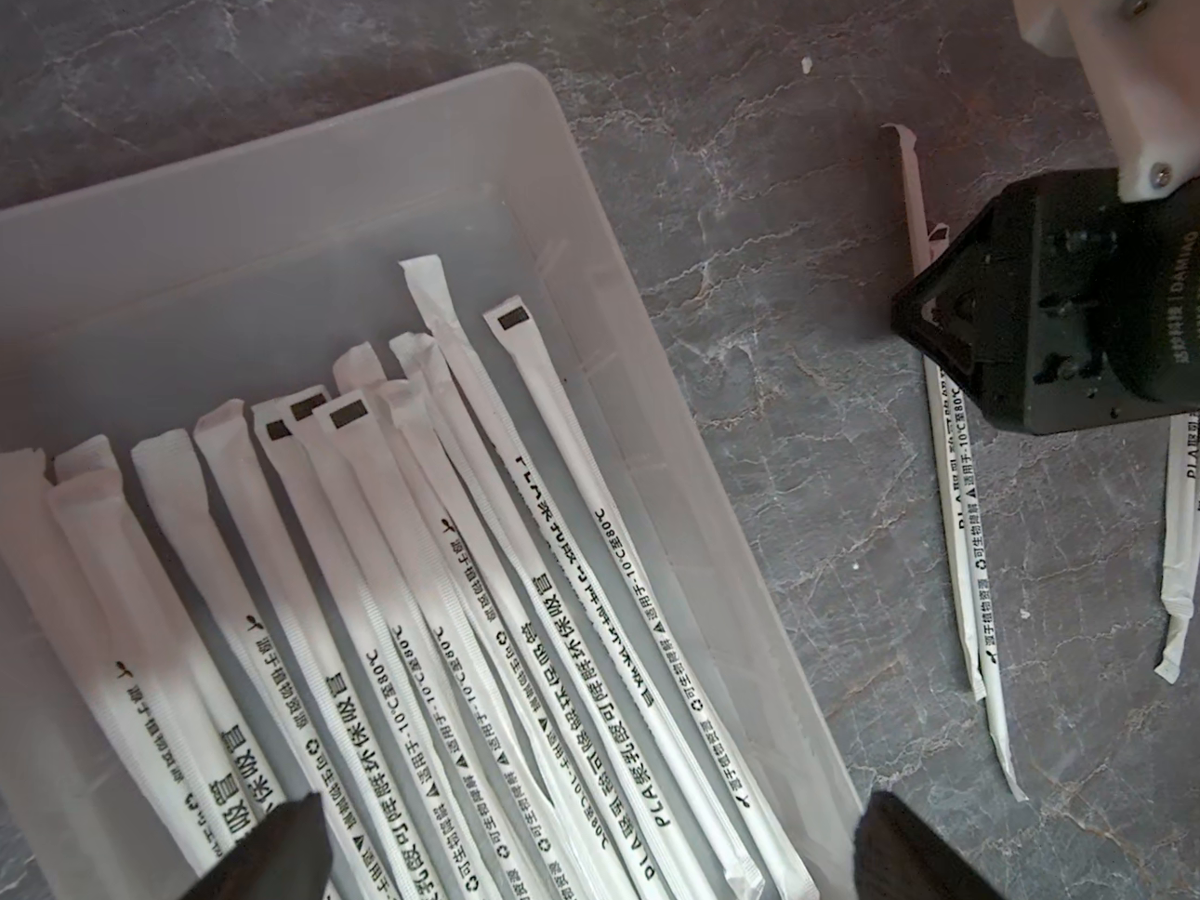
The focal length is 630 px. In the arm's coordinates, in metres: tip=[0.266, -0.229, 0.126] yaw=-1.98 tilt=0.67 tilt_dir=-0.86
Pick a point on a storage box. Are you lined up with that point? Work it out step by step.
Storage box: at (175, 288)
Where the gripper would land, going straight down: (476, 687)
Gap right in the image: about -0.091 m
Gap up in the image: about 0.113 m
Image right, in the arm's axes = (cos(yaw), sin(yaw)) = (cos(-1.98), sin(-1.98)) = (-0.398, -0.917)
Image up, in the arm's axes = (-sin(yaw), cos(yaw)) = (0.917, -0.398)
Move = gap right * image right + gap up * image up = -0.091 * (-0.398, -0.917) + 0.113 * (0.917, -0.398) = (0.140, 0.038) m
New position = tip + move = (0.266, -0.229) + (0.140, 0.038) = (0.406, -0.191) m
Length of the move = sqrt(0.140^2 + 0.038^2) = 0.145 m
Lined up (within 0.02 m)? 0.145 >= 0.02, so no
